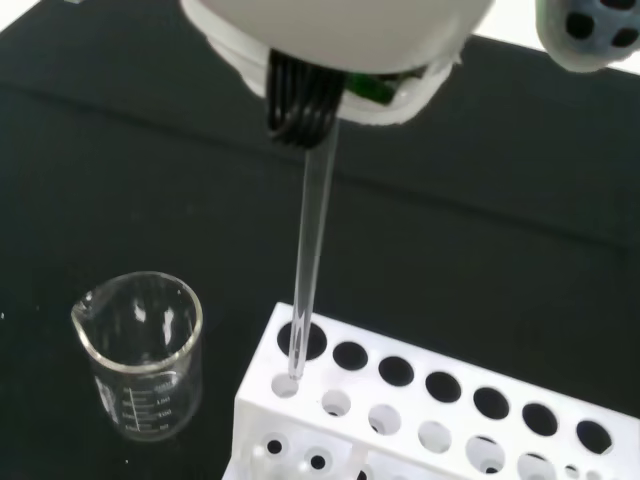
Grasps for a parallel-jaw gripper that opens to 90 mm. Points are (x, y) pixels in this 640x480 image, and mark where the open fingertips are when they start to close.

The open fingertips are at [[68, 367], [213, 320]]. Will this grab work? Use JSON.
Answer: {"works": true}

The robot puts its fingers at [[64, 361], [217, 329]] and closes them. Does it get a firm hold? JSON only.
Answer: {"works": true}

